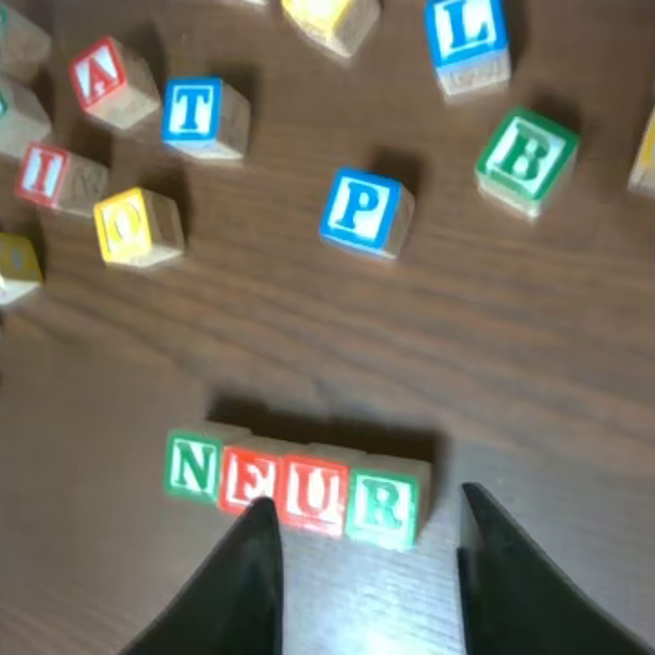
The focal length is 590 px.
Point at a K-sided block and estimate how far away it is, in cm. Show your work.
Pixel: (484, 51)
Edge pixels: (432, 50), (506, 39)
Size in the image = sqrt((506 - 432)^2 + (50 - 39)^2) = 75 px
Real size: about 2.9 cm
Depth = focal length * real size / size in the image = 590 * 2.9 / 75 = 22.8 cm
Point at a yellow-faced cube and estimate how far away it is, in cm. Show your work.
Pixel: (135, 217)
Edge pixels: (99, 236), (179, 218)
Size in the image = sqrt((179 - 99)^2 + (236 - 218)^2) = 82 px
Real size: about 4.0 cm
Depth = focal length * real size / size in the image = 590 * 4.0 / 82 = 28.8 cm
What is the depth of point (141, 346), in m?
0.320
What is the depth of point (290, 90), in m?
0.296
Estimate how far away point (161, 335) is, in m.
0.316
